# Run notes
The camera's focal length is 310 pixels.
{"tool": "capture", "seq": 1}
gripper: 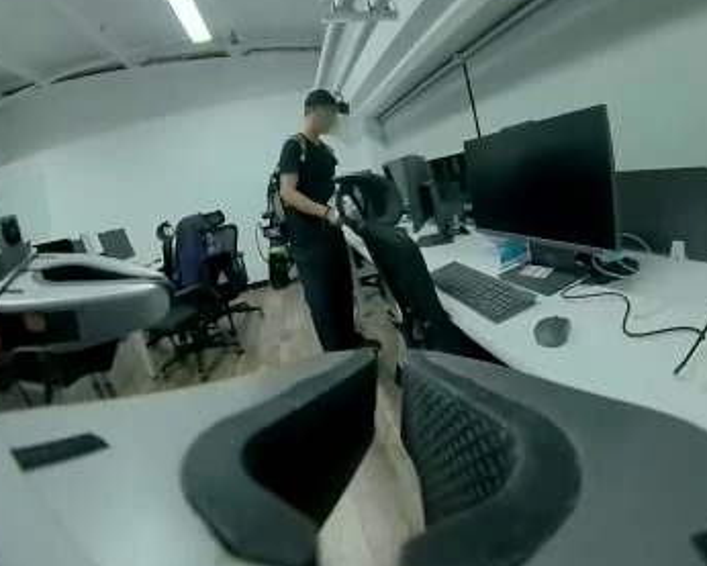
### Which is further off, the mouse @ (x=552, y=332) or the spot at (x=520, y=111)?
the spot at (x=520, y=111)

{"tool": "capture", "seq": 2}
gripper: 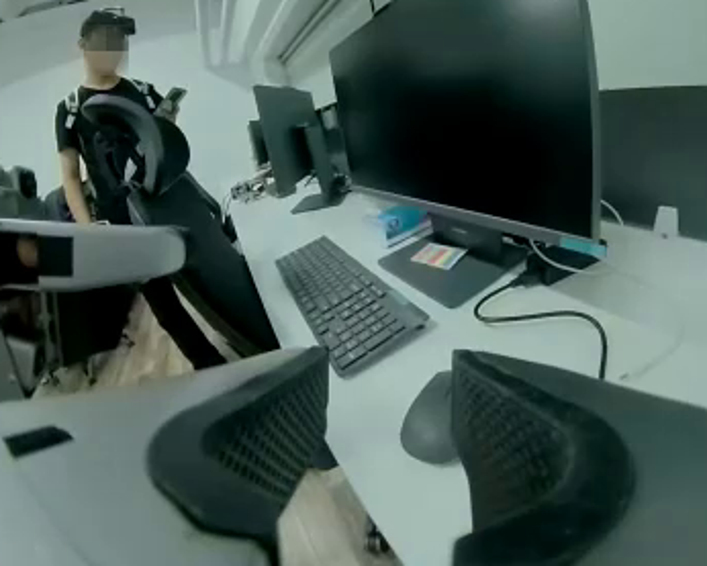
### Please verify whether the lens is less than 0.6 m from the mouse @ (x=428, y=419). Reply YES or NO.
YES

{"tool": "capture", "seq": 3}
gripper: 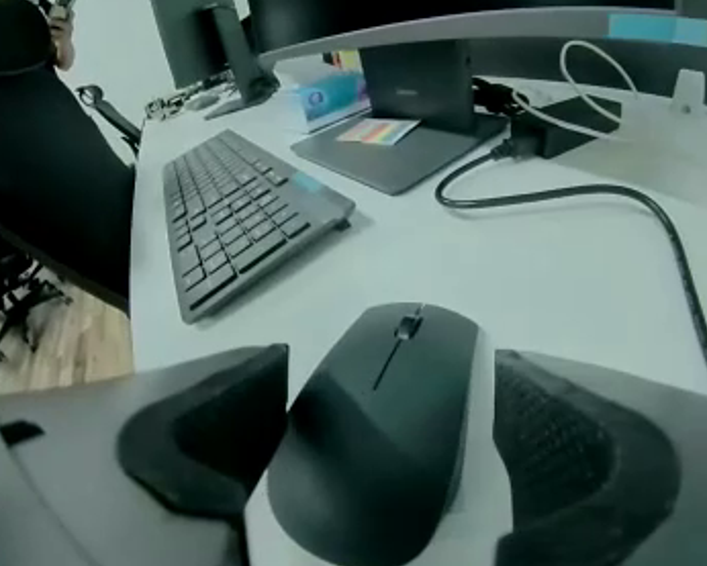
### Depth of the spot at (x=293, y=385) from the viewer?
0.16 m

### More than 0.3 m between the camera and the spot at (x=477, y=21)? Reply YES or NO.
NO

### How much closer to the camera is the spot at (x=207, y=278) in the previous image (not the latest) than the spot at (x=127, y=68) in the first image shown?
2.72 m

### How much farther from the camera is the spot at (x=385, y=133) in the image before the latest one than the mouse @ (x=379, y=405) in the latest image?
0.38 m

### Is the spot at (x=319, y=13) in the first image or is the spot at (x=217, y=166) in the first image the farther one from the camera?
the spot at (x=217, y=166) in the first image

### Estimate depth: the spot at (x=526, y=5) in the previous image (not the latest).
0.18 m

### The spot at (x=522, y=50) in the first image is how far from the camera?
1.03 m

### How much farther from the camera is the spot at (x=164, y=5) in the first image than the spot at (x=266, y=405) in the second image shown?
2.02 m

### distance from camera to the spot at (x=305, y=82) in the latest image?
0.41 m

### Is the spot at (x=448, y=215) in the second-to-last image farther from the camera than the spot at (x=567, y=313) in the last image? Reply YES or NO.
YES

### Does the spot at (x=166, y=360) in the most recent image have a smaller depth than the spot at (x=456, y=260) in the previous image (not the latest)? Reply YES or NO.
YES

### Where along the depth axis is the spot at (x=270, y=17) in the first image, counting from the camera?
2.73 m

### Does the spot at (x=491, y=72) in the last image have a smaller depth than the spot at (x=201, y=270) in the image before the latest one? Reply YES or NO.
NO

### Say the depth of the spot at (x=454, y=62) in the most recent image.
0.24 m

